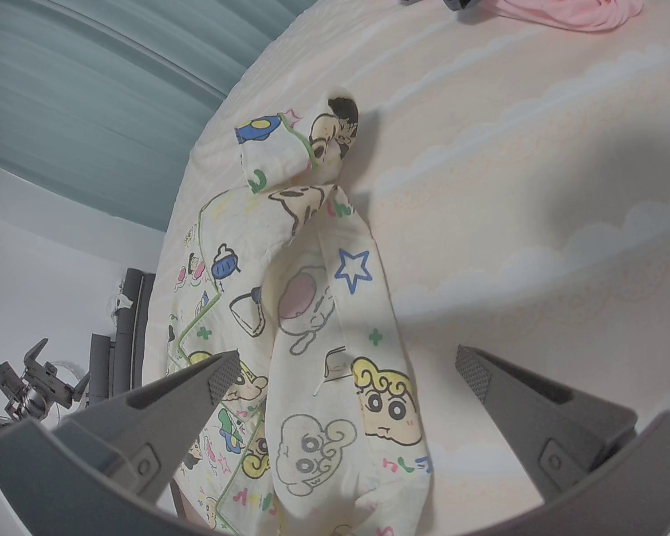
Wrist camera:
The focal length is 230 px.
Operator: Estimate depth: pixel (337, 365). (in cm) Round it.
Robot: 12cm
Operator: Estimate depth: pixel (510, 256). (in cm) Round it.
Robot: 8cm
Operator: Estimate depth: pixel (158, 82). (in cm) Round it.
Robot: 82cm
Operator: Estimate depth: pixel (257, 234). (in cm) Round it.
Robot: 12cm
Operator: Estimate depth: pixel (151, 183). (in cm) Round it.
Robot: 147cm
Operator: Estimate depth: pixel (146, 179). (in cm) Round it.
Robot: 142cm
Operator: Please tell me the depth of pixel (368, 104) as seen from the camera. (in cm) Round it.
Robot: 16cm
